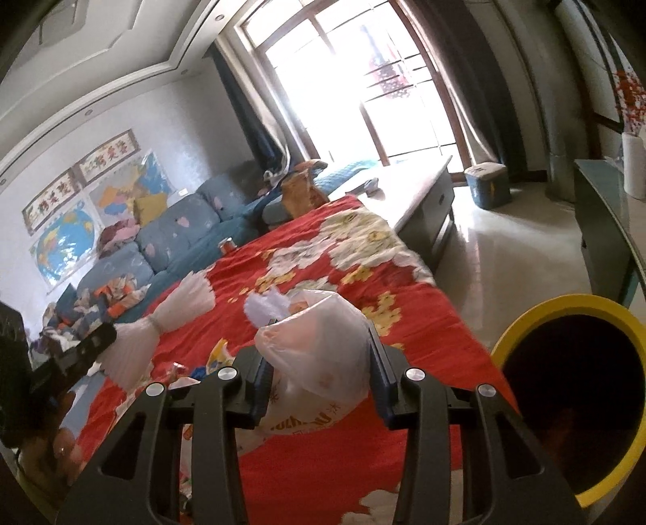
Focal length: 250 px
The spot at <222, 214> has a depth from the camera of 2.64 m.
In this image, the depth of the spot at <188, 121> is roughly 2.56 m.
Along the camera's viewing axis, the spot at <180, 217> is 2.35 m out.
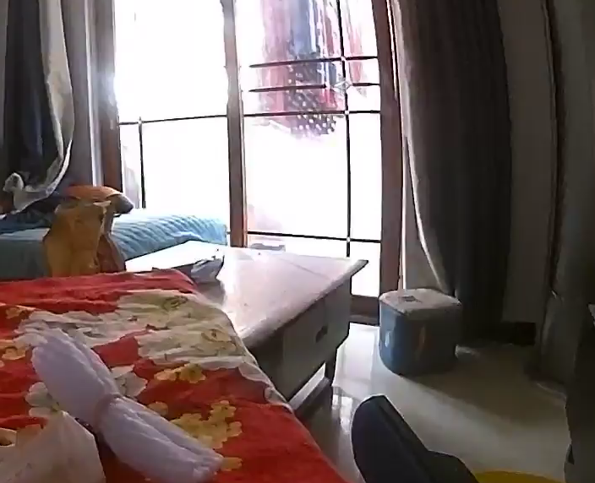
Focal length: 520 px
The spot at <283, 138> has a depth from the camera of 2.59 m.
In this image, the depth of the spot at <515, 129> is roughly 1.92 m.
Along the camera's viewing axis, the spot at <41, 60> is 2.50 m out.
